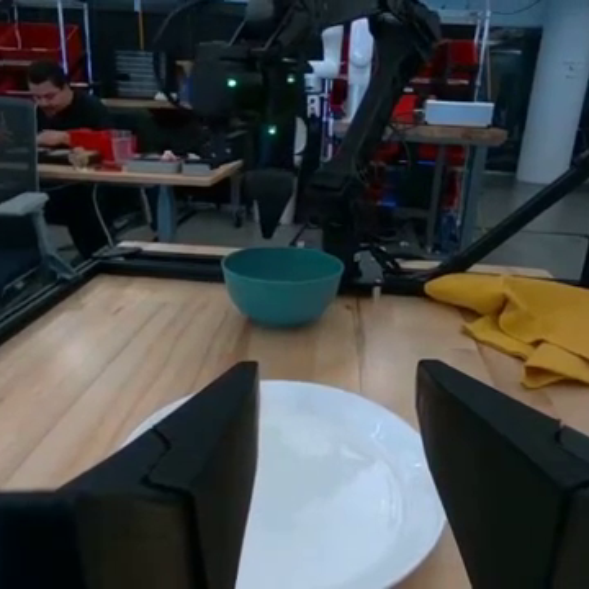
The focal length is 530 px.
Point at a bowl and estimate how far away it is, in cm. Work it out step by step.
Position in the image: (282, 308)
Endpoints: (226, 287), (337, 287)
Apparent size = 337 - 226 = 111 px
Physical size ~ 13.4 cm
Depth = focal length * physical size / apparent size = 530 * 13.4 / 111 = 64.0 cm
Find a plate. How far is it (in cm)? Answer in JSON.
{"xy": [347, 512], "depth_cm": 36.2}
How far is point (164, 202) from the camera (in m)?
2.545
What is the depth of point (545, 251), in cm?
341.6
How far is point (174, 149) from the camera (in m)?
2.725
